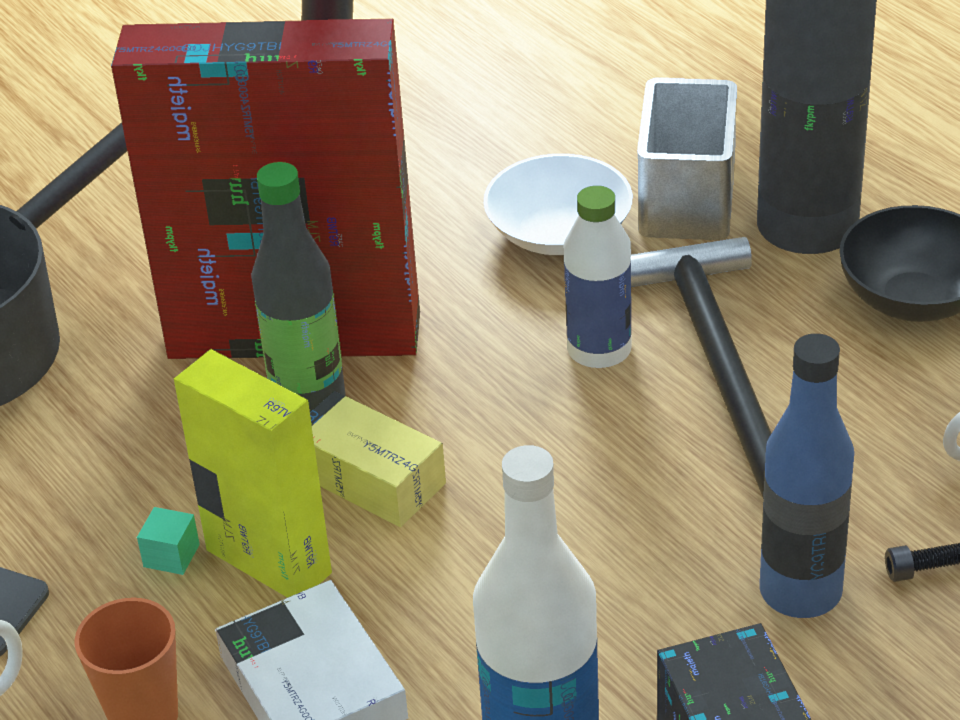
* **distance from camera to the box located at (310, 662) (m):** 1.54
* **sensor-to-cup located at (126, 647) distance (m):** 1.54
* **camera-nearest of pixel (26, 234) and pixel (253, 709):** pixel (253, 709)
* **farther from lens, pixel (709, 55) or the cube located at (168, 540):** pixel (709, 55)
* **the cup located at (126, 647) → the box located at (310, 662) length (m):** 0.13
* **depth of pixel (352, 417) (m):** 1.71
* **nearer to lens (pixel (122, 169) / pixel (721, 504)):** pixel (721, 504)
